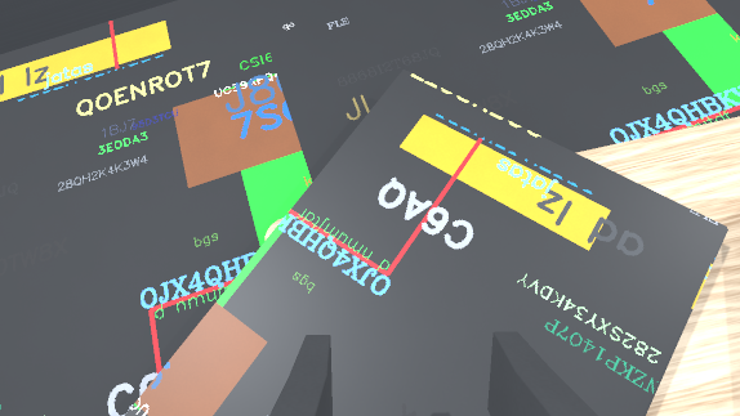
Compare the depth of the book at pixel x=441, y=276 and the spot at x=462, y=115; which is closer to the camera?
The book at pixel x=441, y=276.
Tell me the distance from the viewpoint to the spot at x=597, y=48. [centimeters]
23.7 cm.
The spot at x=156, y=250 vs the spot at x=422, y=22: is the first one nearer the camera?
Yep.
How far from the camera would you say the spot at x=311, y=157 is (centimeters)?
22.2 cm.
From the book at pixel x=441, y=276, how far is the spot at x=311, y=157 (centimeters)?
8.5 cm.
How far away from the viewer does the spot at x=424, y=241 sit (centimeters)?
18.6 cm.
